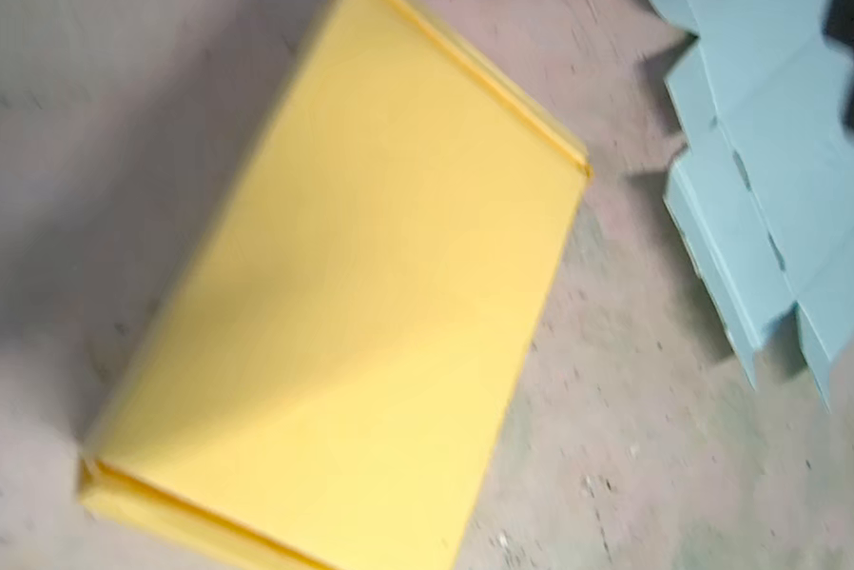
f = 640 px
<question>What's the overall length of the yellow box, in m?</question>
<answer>around 0.155 metres</answer>
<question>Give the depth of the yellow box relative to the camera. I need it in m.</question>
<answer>around 0.167 metres</answer>
